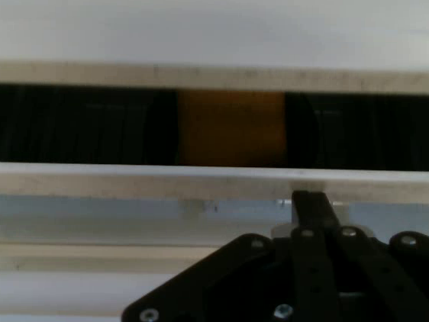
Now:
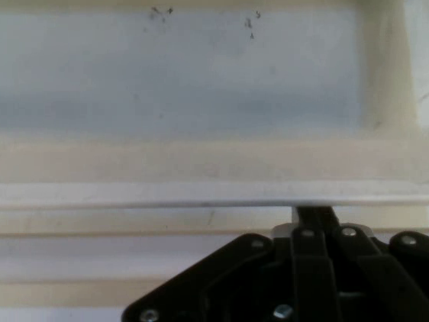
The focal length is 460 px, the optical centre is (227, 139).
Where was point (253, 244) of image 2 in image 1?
on the gripper
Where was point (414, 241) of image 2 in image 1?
on the gripper
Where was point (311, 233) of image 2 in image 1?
on the gripper
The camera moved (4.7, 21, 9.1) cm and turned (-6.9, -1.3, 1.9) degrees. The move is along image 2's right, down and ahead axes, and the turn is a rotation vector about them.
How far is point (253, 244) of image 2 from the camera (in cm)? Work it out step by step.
Same point in image 1: it moves with the camera, so can't triangulate
Estimated depth ≈ 13.1 cm
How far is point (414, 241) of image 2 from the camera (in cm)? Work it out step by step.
Same point in image 1: it moves with the camera, so can't triangulate
Estimated depth ≈ 13.4 cm
